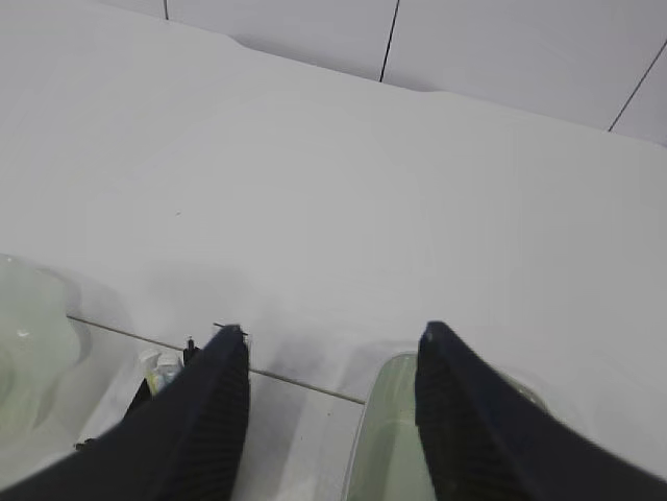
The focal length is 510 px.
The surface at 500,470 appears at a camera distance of 69mm.
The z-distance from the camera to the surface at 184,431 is 75mm.
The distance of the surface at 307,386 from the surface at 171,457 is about 451mm.
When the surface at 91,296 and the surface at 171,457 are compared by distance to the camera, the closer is the surface at 171,457.
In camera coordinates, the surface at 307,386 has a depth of 502mm.
